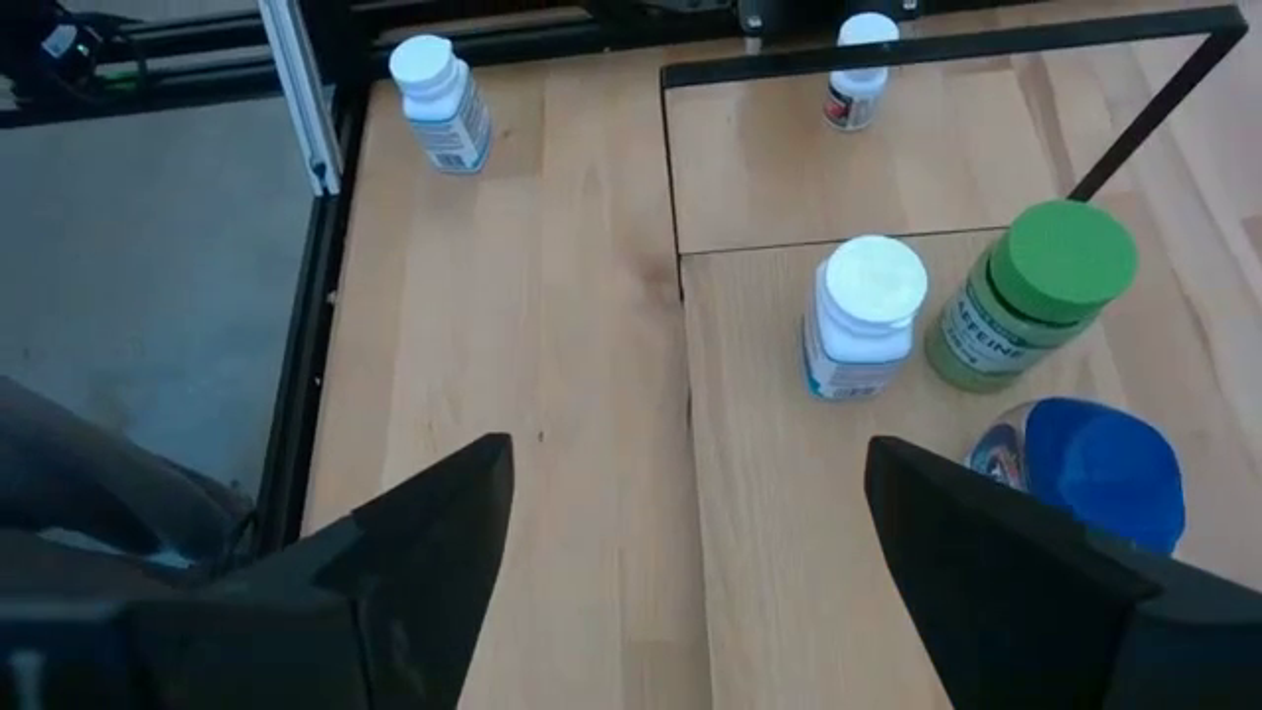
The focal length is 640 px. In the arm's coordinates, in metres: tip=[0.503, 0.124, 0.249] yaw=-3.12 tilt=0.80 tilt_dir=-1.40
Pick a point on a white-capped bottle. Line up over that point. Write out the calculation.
White-capped bottle: at (864, 314)
Where the gripper would land: (717, 577)
Offset right in the picture ~ 0.064 m
Offset up in the picture ~ 0.090 m
Picture right, in the arm's axes = (cos(yaw), sin(yaw)) = (cos(-3.12), sin(-3.12)) = (-1.000, -0.022)
Picture up, in the arm's axes = (-sin(yaw), cos(yaw)) = (0.022, -1.000)
Move = offset right * picture right + offset up * picture up = 0.064 * (-1.000, -0.022) + 0.090 * (0.022, -1.000) = (-0.062, -0.091) m
New position = tip + move = (0.503, 0.124) + (-0.062, -0.091) = (0.441, 0.033) m
Distance to move = sqrt((-0.062)**2 + (-0.091)**2) = 0.110 m
Lined up before moving (within 0.02 m)? 0.110 >= 0.02, so no
